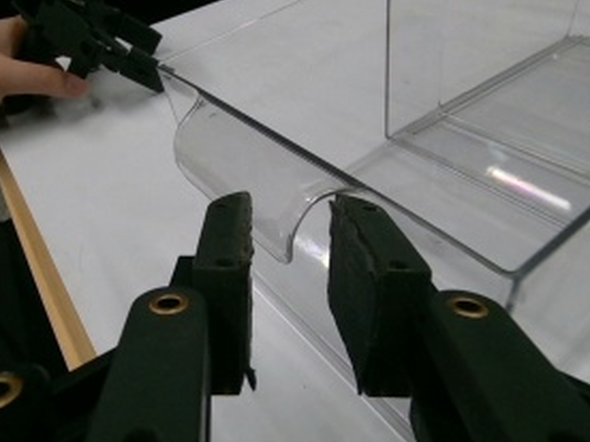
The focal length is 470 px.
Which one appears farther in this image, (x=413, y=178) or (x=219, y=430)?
(x=413, y=178)

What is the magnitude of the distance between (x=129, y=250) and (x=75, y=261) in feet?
0.098

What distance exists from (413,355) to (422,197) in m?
0.181

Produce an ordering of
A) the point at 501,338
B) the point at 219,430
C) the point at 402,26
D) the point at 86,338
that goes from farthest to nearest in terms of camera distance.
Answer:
the point at 402,26 → the point at 86,338 → the point at 219,430 → the point at 501,338

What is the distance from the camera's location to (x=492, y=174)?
257 mm

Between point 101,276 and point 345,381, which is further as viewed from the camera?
point 101,276

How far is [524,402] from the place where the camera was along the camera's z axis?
0.056 meters

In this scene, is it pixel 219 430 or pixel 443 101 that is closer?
pixel 219 430

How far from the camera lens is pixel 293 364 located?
0.185 metres

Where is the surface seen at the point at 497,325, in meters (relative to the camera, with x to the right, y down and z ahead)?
(0.029, 0.015, 0.069)

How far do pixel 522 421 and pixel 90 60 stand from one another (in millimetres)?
355

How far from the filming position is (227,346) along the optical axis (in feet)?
0.257

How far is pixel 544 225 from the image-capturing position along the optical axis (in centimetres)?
22.8

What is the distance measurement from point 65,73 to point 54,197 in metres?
0.120

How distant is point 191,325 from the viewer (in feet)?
0.215

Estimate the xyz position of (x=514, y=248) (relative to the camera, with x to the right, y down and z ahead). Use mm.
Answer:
(99, 13, 219)

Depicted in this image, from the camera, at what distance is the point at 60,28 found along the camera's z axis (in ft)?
1.076

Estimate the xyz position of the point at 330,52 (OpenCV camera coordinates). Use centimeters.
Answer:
(1.8, -8.7, 24.1)

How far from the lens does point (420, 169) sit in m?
0.269

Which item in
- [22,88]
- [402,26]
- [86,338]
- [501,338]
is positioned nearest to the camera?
[501,338]

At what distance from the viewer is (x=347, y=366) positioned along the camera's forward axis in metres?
0.177

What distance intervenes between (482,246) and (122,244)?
0.182m

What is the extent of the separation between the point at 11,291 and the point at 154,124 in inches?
6.06
